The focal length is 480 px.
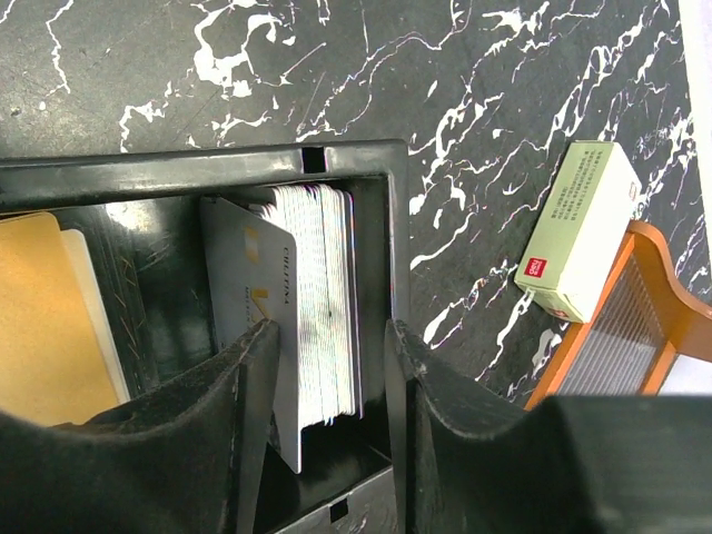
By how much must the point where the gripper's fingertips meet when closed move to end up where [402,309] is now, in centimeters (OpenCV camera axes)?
(2.4, -0.4, 1.8)

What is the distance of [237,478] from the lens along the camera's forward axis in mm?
90

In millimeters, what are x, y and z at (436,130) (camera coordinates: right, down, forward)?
(44, -74, 261)

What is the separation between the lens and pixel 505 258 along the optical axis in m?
0.32

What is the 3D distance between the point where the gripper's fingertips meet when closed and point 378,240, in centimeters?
3.3

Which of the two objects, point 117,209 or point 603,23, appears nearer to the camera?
point 117,209

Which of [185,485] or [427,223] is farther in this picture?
[427,223]

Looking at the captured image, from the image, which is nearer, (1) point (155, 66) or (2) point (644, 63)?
(1) point (155, 66)

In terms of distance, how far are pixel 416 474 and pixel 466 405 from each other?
0.01m

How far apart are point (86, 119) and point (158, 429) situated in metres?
0.14

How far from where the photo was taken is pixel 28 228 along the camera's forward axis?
0.13m

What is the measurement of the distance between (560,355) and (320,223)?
0.26 metres

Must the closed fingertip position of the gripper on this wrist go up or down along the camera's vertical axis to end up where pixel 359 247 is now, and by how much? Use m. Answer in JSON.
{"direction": "up", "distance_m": 0.026}

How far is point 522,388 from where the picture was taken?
36.1 centimetres

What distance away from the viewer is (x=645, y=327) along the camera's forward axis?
1.452 ft

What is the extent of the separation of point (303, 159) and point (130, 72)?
0.278ft

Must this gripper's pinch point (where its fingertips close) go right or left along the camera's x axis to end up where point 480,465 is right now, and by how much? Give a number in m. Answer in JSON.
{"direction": "right", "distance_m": 0.021}

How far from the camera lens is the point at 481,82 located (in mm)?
276

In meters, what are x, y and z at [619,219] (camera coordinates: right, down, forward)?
(0.183, -0.033, 0.335)

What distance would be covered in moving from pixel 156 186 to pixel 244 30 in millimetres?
107

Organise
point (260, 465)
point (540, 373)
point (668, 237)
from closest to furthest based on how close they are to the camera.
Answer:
point (260, 465), point (540, 373), point (668, 237)

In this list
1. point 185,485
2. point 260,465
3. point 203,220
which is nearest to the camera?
point 185,485

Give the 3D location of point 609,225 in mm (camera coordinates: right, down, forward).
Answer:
(173, -28, 328)

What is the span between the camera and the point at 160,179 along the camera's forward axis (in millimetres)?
112

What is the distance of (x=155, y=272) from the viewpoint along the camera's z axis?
0.603 ft

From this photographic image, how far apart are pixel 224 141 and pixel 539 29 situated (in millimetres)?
221

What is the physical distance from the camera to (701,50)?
43.3 cm
